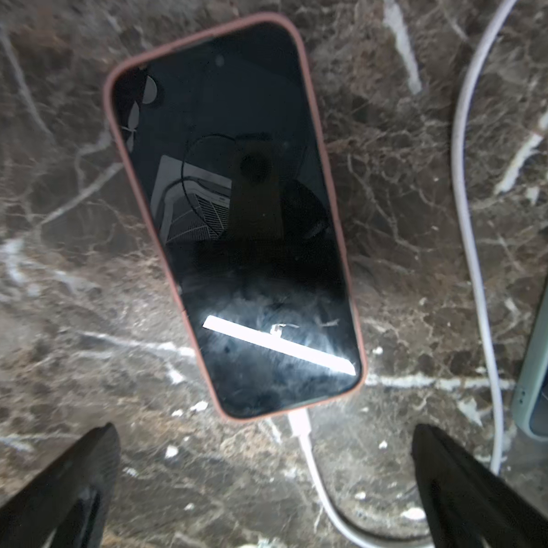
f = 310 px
How much does the wrist need to advance for the fingertips to be even with the pink-cased phone near (263, 18)?
A) 4 centimetres B) 7 centimetres
B
How much does the wrist need to advance for the fingertips to be even with the small phone near (212, 103)?
A) 3 centimetres B) 6 centimetres
B
wrist view, how much up or down to line the jaws with the pink-cased phone near (263, 18)?
A) down 11 centimetres B) up 11 centimetres
B
Which side of the fingers is the small phone near (212, 103) on, and how far over? A rough figure will do.
left 2 centimetres
Tell me the up/down offset of the small phone near (212, 103) relative to the end effector's line of sight in the wrist image.
A) down 9 centimetres B) up 9 centimetres
B
